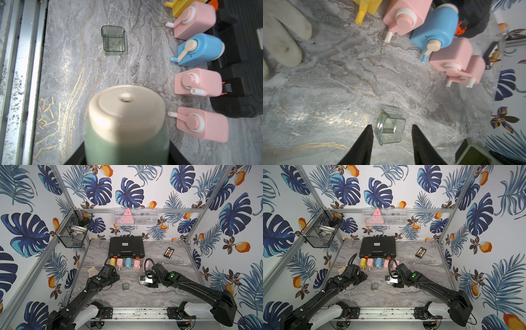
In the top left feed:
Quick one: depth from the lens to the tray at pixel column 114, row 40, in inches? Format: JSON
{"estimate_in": 9.4}

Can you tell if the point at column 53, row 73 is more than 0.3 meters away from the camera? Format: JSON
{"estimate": false}

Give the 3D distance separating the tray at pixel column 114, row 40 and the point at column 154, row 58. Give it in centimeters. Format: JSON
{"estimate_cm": 11.9}

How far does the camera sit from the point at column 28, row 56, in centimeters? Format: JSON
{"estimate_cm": 18.5}

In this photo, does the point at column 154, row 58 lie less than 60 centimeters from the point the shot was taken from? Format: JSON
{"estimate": true}

